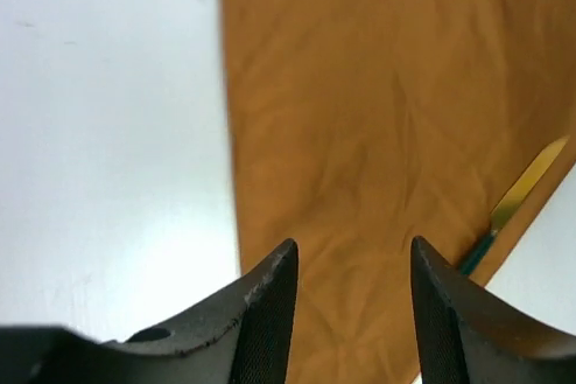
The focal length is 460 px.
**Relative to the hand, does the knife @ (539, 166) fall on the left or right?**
Right.

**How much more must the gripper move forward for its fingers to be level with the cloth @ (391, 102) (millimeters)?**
Roughly 224 mm.

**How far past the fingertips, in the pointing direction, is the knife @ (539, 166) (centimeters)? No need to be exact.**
Roughly 20 cm.

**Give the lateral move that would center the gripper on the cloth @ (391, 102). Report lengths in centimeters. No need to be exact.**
Right by 3 cm.

